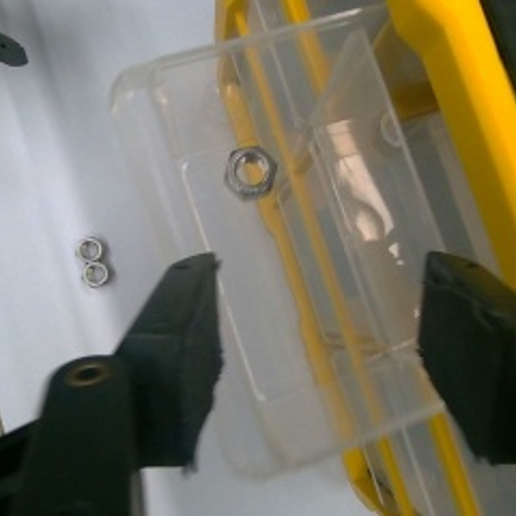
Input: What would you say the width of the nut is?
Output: About 21 millimetres.
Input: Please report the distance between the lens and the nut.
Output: About 198 millimetres.
